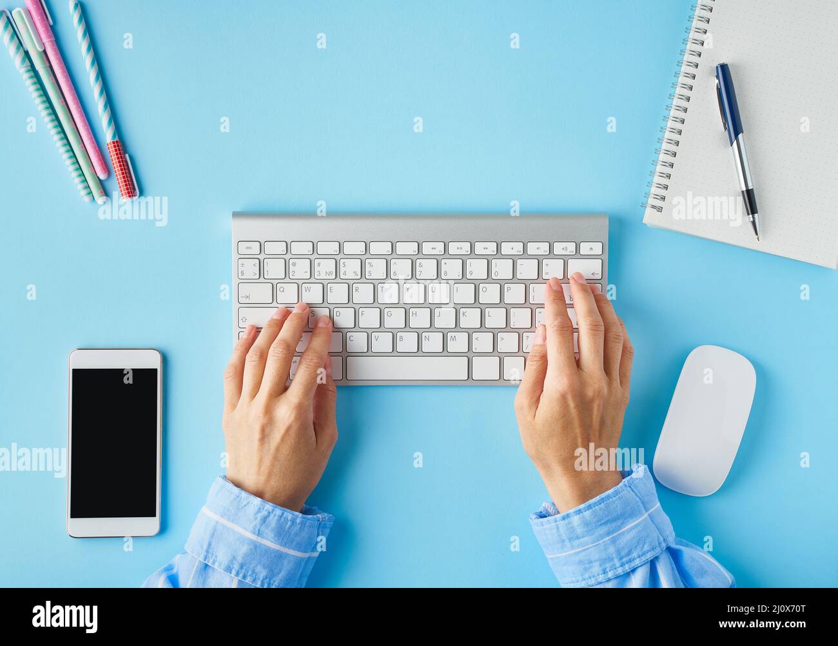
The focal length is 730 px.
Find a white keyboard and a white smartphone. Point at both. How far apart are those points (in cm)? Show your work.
White keyboard: pixel (414, 285), depth ≈ 54.5 cm
White smartphone: pixel (114, 443), depth ≈ 55.3 cm
Offset in the image plane ≈ 25.6 cm
Depth offset = 55.3 − 54.5 = 0.8 cm
Total distance = √(offset in the image plane² + depth offset²) = √(25.6² + 0.8²) = 25.6 cm
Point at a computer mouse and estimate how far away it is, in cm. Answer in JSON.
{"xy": [706, 421], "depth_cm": 54.7}
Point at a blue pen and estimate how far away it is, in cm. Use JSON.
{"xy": [736, 140], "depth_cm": 53.5}
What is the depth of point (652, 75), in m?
0.55
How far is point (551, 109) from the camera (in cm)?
55.4
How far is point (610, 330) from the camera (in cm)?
53.6
